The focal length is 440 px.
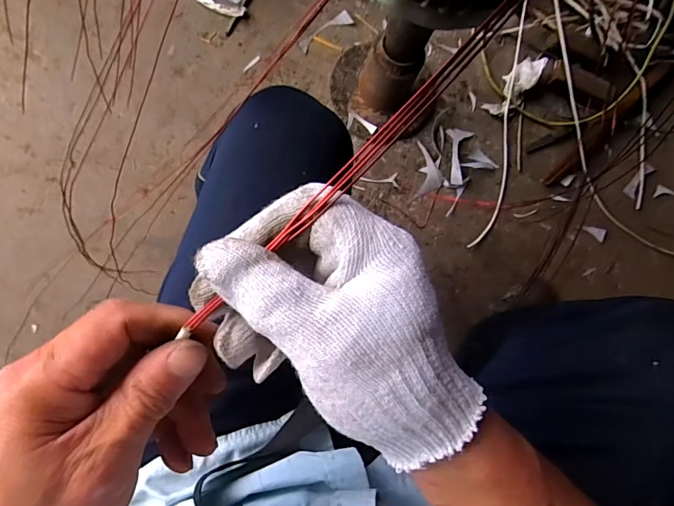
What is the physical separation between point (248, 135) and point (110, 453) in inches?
9.72

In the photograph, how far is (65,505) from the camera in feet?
0.518

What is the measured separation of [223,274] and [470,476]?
141 mm

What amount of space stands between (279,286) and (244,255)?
0.059 ft

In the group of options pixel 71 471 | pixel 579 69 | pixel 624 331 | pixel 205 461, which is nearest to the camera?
pixel 71 471

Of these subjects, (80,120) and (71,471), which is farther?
(80,120)

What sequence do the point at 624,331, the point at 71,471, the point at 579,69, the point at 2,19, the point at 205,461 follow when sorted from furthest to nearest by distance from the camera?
the point at 579,69 → the point at 2,19 → the point at 624,331 → the point at 205,461 → the point at 71,471

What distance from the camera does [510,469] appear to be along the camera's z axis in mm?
198

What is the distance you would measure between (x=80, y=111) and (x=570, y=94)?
954 millimetres

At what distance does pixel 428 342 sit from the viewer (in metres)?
0.177

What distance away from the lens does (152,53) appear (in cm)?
82.0

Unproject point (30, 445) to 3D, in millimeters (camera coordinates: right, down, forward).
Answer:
(-108, 68, 154)

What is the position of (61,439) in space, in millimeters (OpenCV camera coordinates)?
(-101, 68, 161)

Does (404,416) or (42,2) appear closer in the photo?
(404,416)

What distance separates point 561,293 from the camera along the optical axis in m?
0.852

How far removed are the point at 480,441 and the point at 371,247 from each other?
3.90 inches

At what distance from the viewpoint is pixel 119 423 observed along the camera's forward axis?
0.562ft

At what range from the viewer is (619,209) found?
92.9cm

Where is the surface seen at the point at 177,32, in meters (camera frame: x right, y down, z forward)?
(-0.303, -0.417, 0.829)

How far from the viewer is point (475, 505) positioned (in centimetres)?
20.5

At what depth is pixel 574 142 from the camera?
89.3 cm

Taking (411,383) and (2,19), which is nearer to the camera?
(411,383)

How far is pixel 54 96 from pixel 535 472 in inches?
36.49
